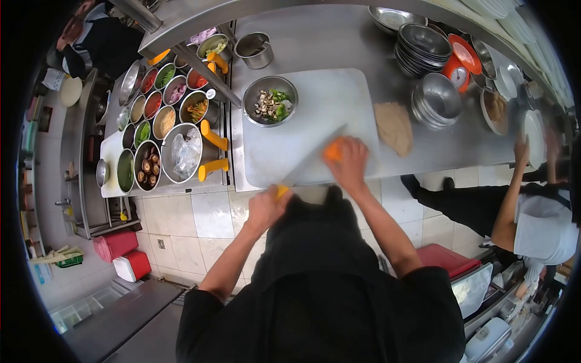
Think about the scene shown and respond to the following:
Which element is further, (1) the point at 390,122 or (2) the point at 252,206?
(1) the point at 390,122

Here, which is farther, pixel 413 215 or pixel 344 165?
pixel 413 215

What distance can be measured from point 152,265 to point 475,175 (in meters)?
3.673

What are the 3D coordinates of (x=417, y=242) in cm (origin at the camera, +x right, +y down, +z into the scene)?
(99.4, 53.0, 129.9)

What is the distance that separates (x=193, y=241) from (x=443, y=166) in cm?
191.7

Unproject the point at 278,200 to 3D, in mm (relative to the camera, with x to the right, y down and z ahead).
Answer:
(-55, 51, 455)

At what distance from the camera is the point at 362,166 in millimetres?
459

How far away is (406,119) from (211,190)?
1450 millimetres

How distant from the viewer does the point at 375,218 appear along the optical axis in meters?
0.407

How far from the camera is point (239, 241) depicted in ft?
1.288

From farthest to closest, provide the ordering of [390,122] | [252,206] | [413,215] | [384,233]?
[413,215]
[390,122]
[252,206]
[384,233]

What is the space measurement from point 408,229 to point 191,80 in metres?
1.683

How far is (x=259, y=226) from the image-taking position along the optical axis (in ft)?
1.387

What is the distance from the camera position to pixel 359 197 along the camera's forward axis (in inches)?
17.69

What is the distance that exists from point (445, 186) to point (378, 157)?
1.256m

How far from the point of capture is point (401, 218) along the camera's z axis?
4.271 ft

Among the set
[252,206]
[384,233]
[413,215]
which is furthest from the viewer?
[413,215]

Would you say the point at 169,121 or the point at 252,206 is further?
the point at 169,121

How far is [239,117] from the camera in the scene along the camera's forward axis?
55.4 cm

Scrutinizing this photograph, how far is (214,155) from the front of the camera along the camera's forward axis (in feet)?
1.739

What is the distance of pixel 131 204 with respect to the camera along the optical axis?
4.619 ft

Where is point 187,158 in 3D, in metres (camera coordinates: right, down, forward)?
(-0.342, -0.067, 0.485)

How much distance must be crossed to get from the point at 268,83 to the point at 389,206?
4.088 ft
